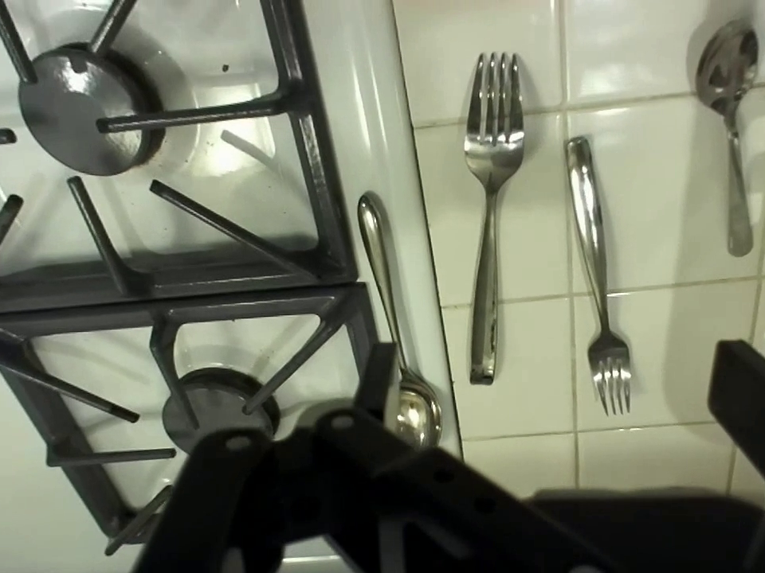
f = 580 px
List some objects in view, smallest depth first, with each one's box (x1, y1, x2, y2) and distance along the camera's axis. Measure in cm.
silver spoon: [696, 20, 759, 257], 27.9 cm
silver fork: [464, 53, 524, 384], 30.7 cm
silver fork: [566, 137, 632, 415], 37.2 cm
silver spoon: [358, 193, 441, 448], 39.5 cm

